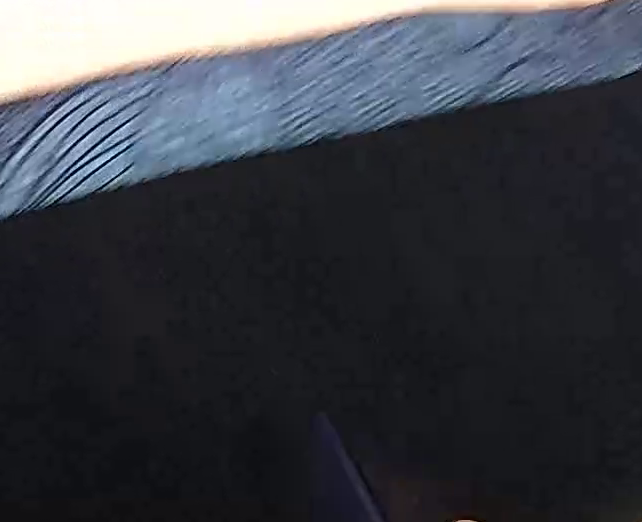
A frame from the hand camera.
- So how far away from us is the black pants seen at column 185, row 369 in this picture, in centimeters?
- About 13.4 cm.
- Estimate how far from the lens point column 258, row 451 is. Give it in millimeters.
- I'd say 133 mm.
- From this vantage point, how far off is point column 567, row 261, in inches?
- That's 6.9 in.
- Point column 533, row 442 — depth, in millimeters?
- It's about 153 mm away.
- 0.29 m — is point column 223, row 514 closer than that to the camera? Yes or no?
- Yes
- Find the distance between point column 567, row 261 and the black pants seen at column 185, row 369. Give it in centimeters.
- Estimated: 11.5 cm.
